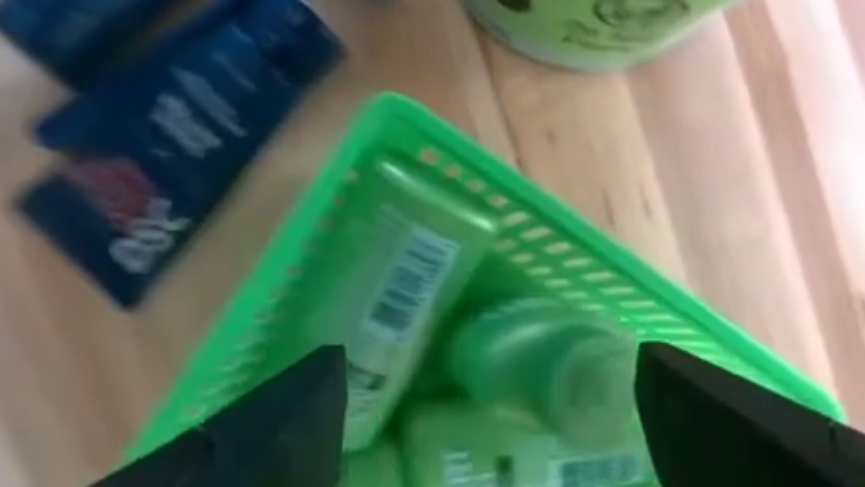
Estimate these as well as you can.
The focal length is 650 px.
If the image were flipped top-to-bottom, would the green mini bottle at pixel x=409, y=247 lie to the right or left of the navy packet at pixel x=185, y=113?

Right

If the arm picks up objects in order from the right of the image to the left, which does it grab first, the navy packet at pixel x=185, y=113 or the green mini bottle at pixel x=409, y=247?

The green mini bottle

